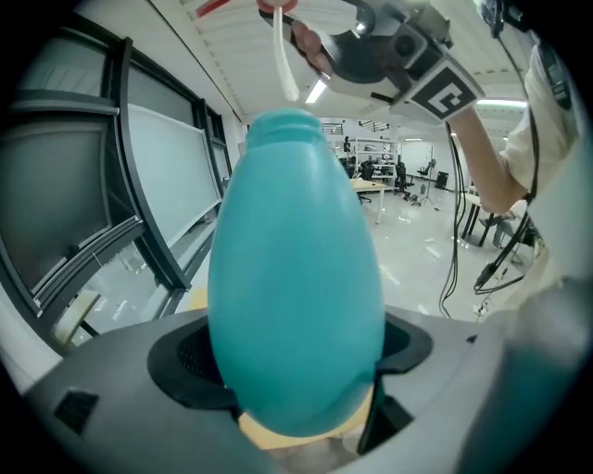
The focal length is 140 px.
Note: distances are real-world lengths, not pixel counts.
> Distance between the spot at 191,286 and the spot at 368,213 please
roughly 11.5 ft
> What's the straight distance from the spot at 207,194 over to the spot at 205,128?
roughly 3.8 ft
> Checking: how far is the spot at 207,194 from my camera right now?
roughly 6.1 ft
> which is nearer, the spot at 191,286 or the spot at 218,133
the spot at 191,286
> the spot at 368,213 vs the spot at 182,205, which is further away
the spot at 368,213
